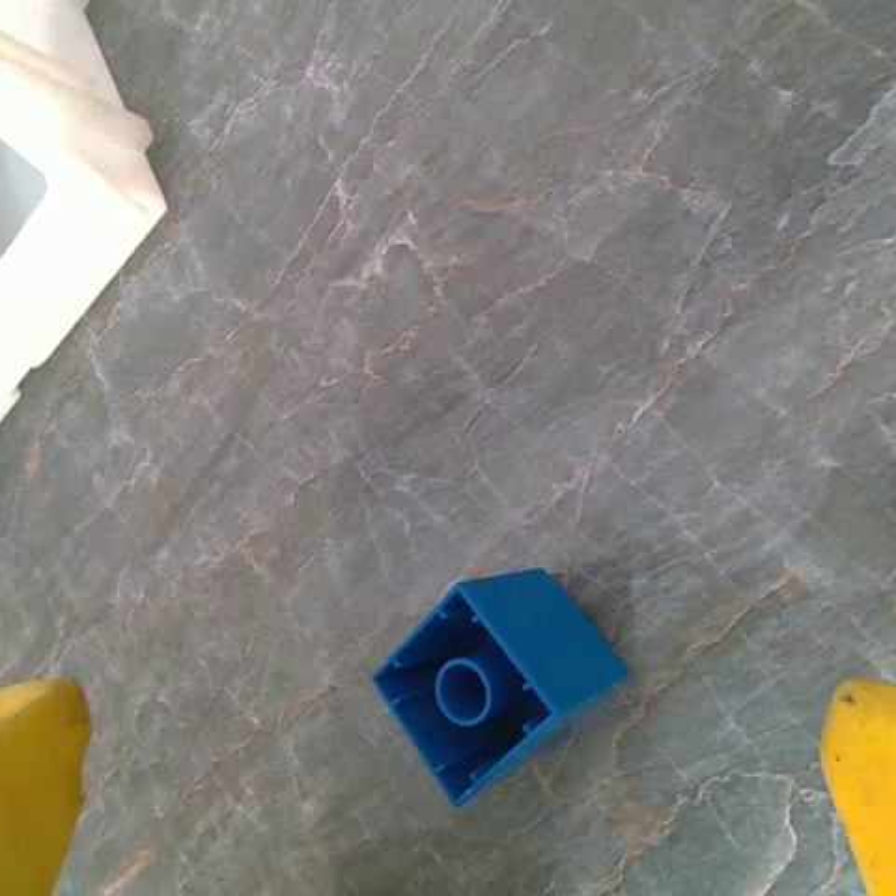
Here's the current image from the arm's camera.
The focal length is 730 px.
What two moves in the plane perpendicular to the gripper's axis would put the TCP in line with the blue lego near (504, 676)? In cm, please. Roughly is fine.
Right 1 centimetre; down 3 centimetres.
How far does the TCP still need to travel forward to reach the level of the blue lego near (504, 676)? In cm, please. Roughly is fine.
4 centimetres.
